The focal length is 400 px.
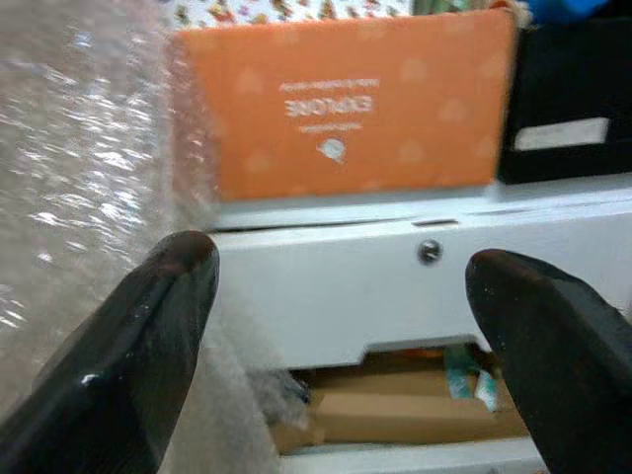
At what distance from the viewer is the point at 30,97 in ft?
0.491

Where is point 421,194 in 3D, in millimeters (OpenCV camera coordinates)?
(92, -38, 362)

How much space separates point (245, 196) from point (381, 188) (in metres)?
0.119

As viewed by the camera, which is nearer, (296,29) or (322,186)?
(296,29)

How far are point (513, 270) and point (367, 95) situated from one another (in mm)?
261

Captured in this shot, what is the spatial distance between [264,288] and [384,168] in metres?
0.150

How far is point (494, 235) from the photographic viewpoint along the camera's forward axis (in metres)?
0.352

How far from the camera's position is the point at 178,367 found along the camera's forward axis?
0.075m

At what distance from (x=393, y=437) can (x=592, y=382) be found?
0.480m

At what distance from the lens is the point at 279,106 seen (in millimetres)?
319

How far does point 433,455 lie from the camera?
18.58 inches

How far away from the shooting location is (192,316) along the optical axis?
3.24 inches

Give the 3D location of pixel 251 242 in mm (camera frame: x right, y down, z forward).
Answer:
(-59, 6, 351)

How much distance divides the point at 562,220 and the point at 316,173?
218 mm

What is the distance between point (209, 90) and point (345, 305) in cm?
21.9

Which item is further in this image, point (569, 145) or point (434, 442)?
point (434, 442)

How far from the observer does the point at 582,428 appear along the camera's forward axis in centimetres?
6.3

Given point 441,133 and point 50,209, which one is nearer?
point 50,209

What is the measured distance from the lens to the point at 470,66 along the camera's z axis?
1.012 feet

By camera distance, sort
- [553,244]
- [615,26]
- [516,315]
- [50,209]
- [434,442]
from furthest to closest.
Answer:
[434,442], [553,244], [615,26], [50,209], [516,315]

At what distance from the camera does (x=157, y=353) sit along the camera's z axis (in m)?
0.065

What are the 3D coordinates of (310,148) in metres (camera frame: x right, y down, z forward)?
(-0.007, -0.072, 0.334)

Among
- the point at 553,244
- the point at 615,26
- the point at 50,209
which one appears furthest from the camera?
the point at 553,244
